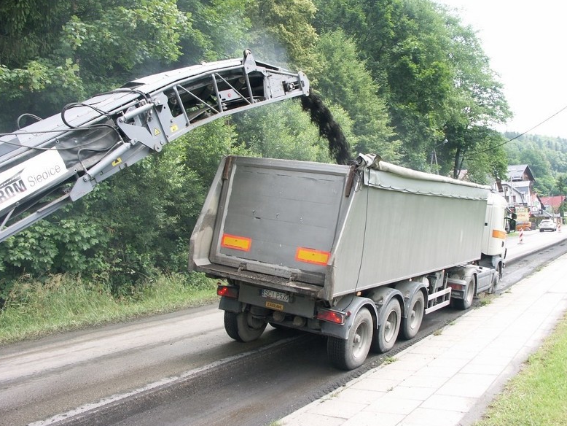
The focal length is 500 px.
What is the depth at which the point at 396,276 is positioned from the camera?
8.13 m

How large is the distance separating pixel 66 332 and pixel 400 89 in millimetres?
29811

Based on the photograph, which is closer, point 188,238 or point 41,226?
point 41,226

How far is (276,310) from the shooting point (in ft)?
23.3

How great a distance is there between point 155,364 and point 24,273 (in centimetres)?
533

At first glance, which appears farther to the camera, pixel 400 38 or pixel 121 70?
pixel 400 38

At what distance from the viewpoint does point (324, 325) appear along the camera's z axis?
6.83 metres

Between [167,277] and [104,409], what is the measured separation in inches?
338

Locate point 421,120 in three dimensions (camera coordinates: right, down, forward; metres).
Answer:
(9.26, -6.18, 33.34)

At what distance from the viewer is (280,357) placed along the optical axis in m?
7.87

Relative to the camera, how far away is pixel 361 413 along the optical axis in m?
5.34

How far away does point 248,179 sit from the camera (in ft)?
24.7

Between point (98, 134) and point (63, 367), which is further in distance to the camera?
point (63, 367)

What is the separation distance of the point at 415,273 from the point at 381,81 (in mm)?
26263

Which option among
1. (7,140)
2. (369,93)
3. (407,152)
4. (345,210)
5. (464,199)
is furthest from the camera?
(407,152)

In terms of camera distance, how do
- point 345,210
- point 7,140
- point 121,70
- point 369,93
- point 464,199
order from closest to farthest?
1. point 7,140
2. point 345,210
3. point 464,199
4. point 121,70
5. point 369,93

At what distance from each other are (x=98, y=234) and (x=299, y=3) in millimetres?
17102

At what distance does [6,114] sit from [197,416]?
9.47 m

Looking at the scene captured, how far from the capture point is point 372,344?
8.03m

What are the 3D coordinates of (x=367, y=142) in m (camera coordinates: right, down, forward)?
(4.44, -3.71, 26.30)

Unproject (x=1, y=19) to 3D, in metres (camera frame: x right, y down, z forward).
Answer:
(-6.23, -4.28, 11.19)

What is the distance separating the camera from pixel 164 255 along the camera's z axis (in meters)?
14.6

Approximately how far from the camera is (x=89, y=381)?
6467mm
